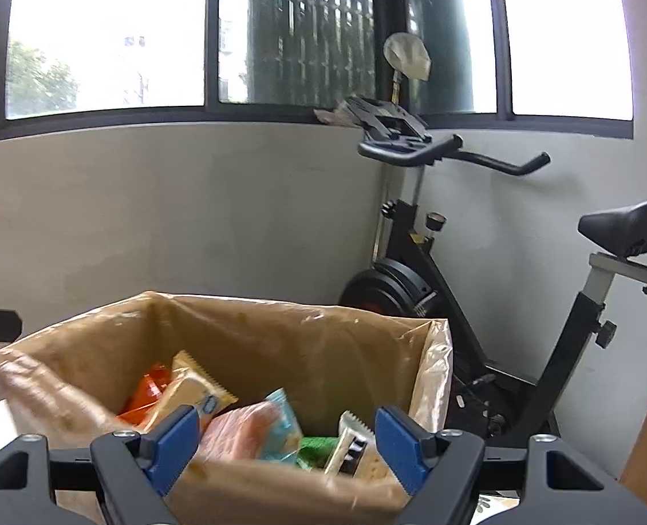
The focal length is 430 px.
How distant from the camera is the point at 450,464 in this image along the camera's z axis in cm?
7.7

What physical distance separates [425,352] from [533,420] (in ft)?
2.401

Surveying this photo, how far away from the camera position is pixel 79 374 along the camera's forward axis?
0.996 ft

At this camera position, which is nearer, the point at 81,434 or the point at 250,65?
the point at 81,434

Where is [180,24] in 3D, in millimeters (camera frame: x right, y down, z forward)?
(-463, -831, 1240)

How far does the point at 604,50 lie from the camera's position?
929 mm

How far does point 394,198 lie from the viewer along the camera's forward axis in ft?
5.064

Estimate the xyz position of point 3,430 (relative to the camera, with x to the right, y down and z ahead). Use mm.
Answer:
(-472, 237, 463)

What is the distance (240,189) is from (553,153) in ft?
3.036

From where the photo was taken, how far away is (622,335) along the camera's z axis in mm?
863

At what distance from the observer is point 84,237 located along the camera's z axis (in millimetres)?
1064

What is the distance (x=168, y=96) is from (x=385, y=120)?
0.706 metres

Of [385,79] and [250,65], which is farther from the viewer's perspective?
[385,79]

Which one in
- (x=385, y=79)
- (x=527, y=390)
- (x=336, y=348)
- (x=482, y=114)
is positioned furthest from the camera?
(x=385, y=79)

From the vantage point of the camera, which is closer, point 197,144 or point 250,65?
point 197,144

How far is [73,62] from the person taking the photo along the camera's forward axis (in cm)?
108.7

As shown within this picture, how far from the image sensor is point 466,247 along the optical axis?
132.4cm

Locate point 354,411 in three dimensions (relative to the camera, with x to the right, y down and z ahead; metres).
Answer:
(0.027, 0.124, 0.341)

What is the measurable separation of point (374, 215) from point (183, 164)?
72.2 centimetres

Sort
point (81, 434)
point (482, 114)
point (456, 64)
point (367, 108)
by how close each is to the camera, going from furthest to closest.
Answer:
point (456, 64), point (482, 114), point (367, 108), point (81, 434)

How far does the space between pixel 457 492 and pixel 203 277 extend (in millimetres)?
1274

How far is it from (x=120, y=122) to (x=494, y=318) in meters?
1.306

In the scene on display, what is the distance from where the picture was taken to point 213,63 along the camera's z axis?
1312mm
